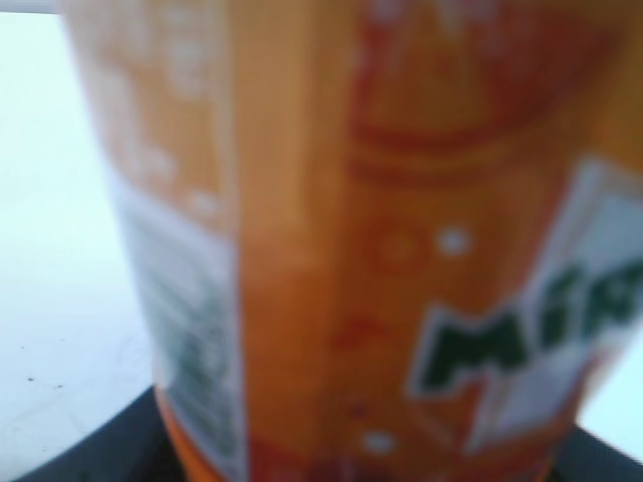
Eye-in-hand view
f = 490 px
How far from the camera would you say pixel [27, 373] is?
Approx. 0.178m.
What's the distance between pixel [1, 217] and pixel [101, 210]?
Approx. 0.047m.
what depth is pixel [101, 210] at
Approx. 0.254m.
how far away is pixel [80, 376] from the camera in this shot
Approx. 0.177m.
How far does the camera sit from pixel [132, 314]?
Approx. 0.200m.
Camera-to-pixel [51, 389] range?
Approx. 0.173m.
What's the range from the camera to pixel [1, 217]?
Approx. 0.247m.
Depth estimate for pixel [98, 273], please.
Approx. 0.218m.
